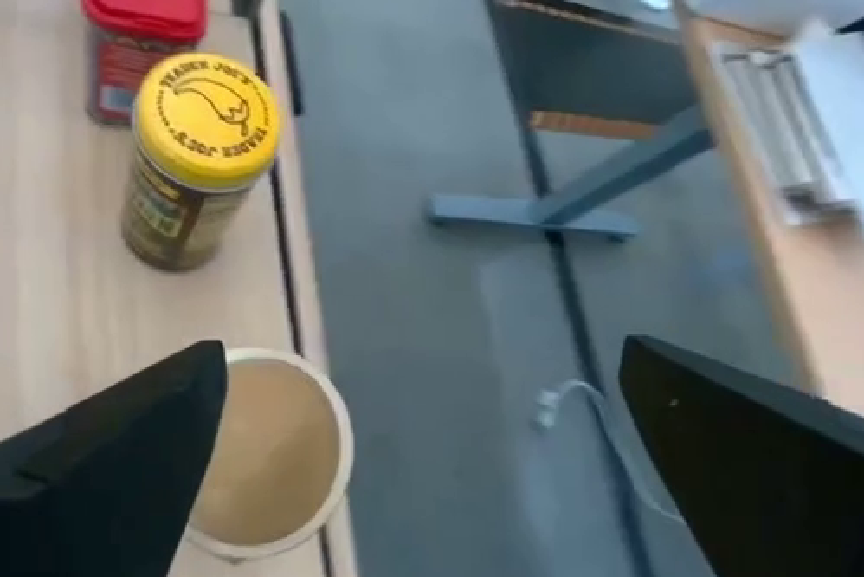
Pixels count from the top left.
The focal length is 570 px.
The separation between the fingertips and the yellow jar @ (203, 111) measures 5.0 in.
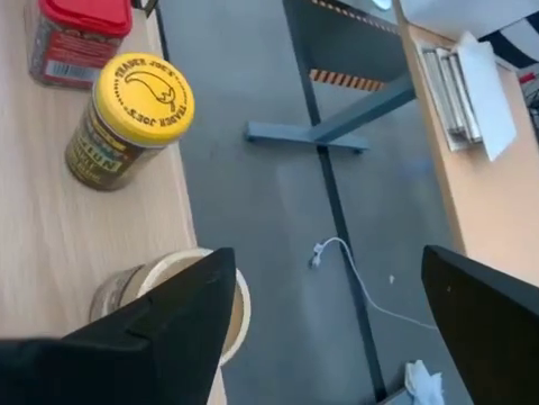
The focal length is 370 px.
The separation between the fingertips and the yellow jar @ (138, 116) measures 5.0 in.
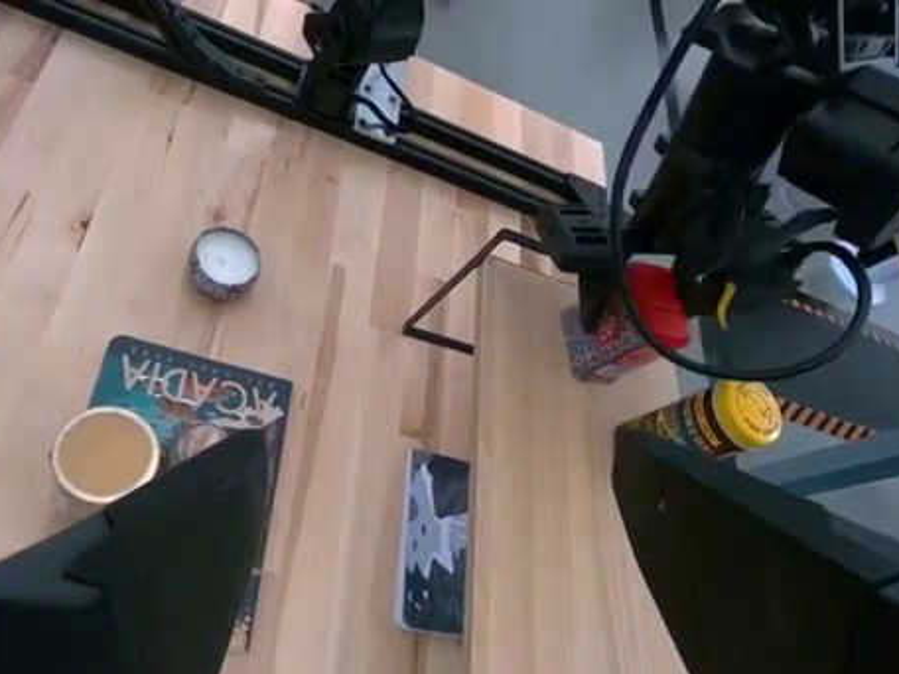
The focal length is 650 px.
The separation between the fingertips and the tiny brownish jar @ (722, 422) measures 14.5 in.
